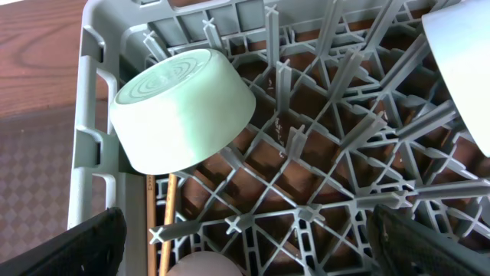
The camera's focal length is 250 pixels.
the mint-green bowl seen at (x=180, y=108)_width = 10 cm
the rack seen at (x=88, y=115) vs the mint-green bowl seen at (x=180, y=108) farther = the rack
